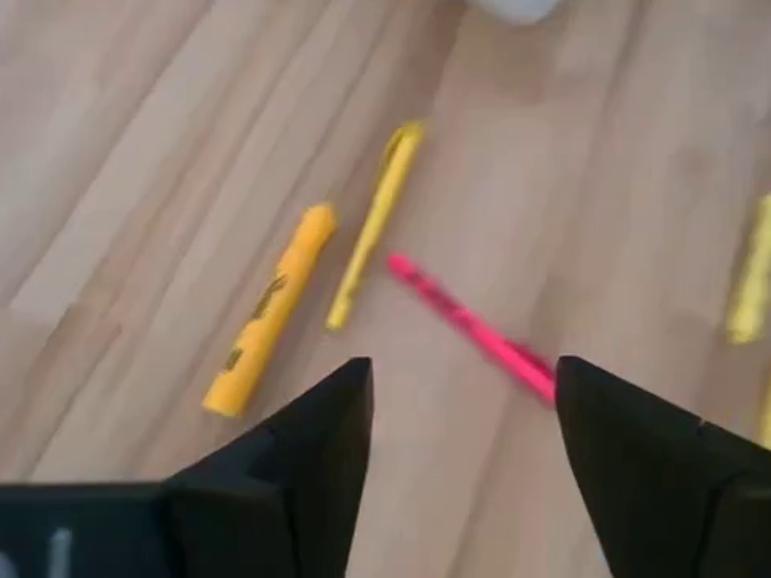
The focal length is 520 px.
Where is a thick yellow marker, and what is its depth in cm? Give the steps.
Pixel: (233, 384)
Edges: (219, 413), (325, 204)
Span in pixels = √((325 - 219)² + (413 - 204)²) = 234 px
Actual span ≈ 11.9 cm
Distance = focal length · actual span / span in pixels = 520 · 11.9 / 234 = 26.4 cm
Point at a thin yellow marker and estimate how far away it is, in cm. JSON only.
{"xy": [397, 158], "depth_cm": 30.7}
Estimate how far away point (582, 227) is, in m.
0.343
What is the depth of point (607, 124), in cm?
36.9
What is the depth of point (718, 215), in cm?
37.9
